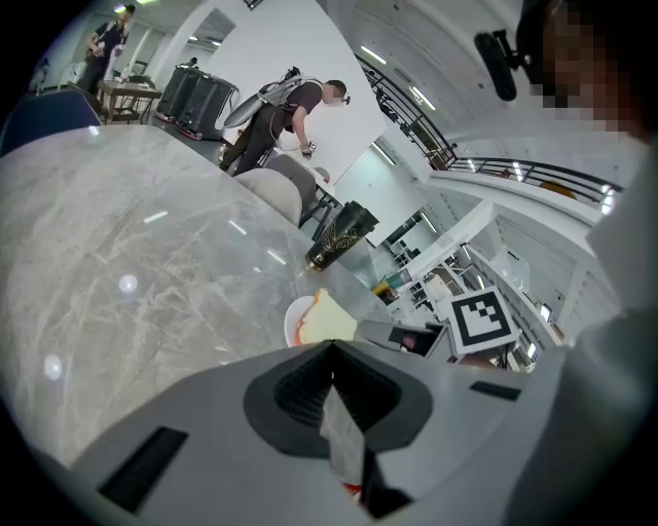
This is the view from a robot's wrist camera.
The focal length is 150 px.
distance from camera to the point at x=255, y=313 in inches?
8.2in.
Of the point at x=402, y=246 and the point at x=306, y=304, which one is farther from the camera?
The point at x=402, y=246.
Say whether the point at x=307, y=193 is located less than 20in from the camera that shot this. Reply YES or NO.
NO.
Is the point at x=400, y=229 farther from the camera than the point at x=200, y=265, or is it the other way around?
The point at x=400, y=229.
From the camera, how far is the point at x=258, y=362 in inches?
2.8in.
Based on this photo, what's the distance between the point at x=307, y=193 and the point at x=258, y=362 in inches?
44.9in.
